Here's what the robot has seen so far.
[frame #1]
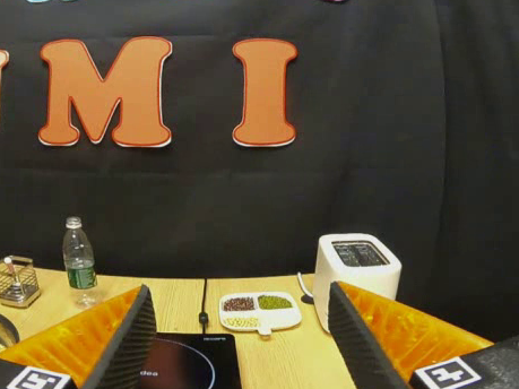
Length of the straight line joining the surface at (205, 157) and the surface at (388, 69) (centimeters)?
59.3 cm.
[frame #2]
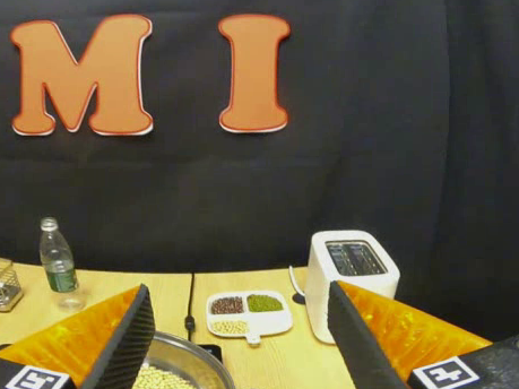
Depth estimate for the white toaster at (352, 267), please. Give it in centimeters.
57.9 cm.
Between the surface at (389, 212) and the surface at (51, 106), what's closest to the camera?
The surface at (51, 106).
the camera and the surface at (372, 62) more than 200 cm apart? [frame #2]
No.
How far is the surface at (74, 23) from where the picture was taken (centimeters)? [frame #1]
81.4 cm.
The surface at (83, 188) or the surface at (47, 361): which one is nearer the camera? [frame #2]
The surface at (47, 361).
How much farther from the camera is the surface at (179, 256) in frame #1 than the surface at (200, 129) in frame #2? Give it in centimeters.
12.8 cm.
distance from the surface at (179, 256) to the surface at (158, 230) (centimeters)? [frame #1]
10.3 cm.
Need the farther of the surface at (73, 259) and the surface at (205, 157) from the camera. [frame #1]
The surface at (205, 157).
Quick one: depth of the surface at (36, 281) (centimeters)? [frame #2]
73.7 cm.
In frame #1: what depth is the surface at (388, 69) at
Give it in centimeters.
95.3 cm.
